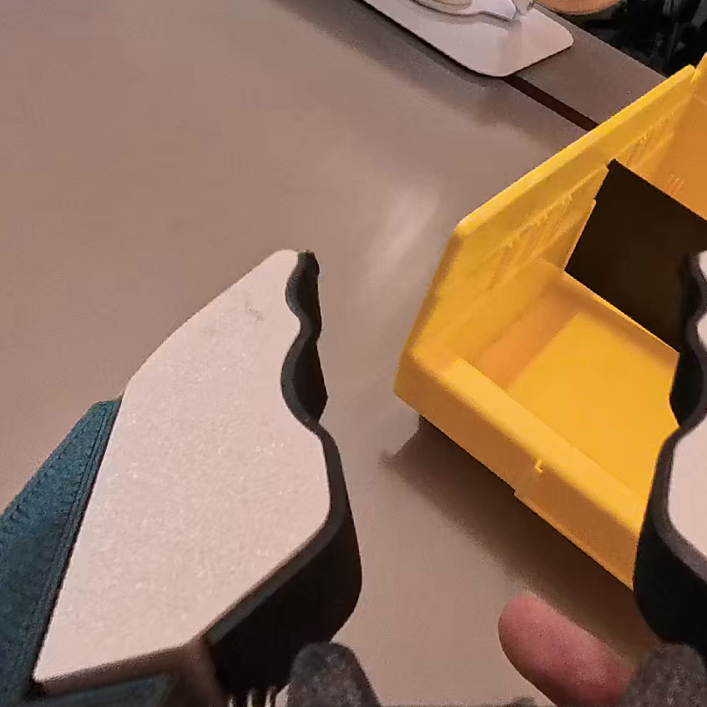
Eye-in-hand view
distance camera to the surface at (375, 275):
34 centimetres.
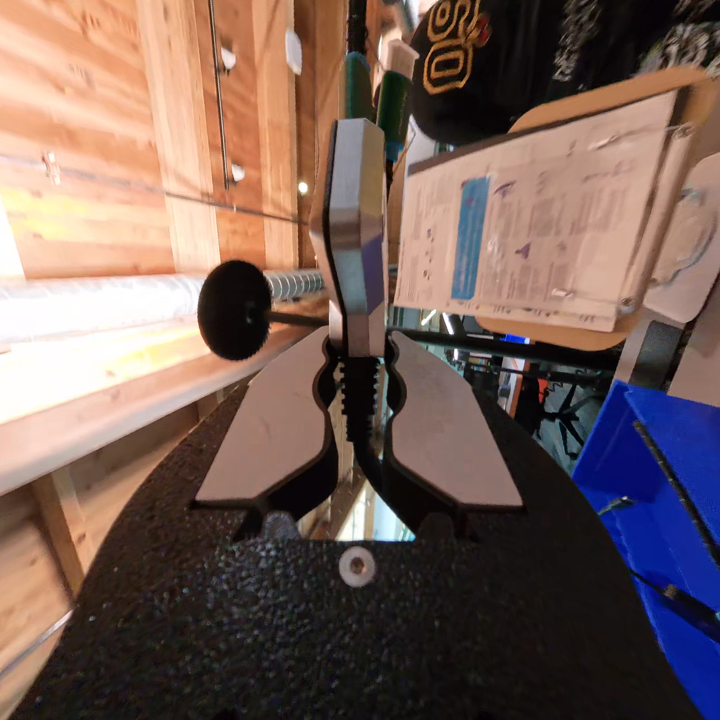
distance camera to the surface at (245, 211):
251 centimetres.
